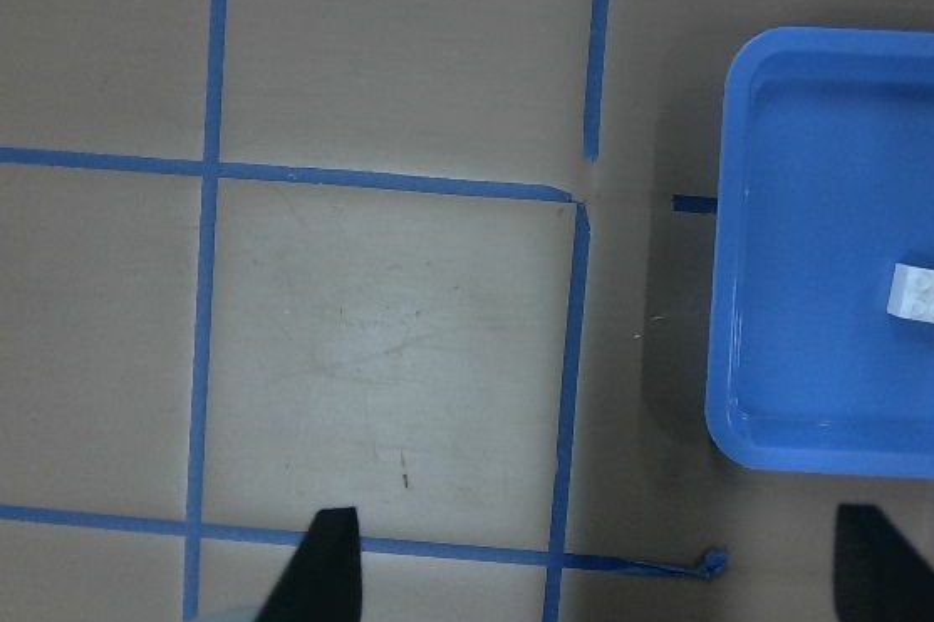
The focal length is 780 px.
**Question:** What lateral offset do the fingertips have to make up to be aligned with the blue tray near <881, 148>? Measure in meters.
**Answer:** Should be 0.200 m right.

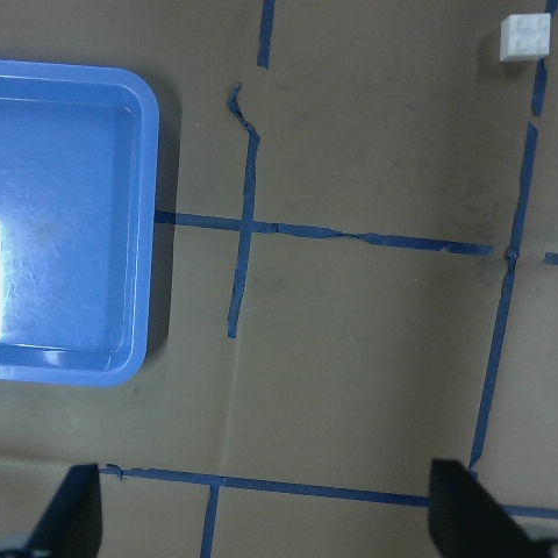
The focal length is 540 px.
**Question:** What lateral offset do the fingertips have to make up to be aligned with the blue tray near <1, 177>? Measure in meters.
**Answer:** Should be 0.205 m left.

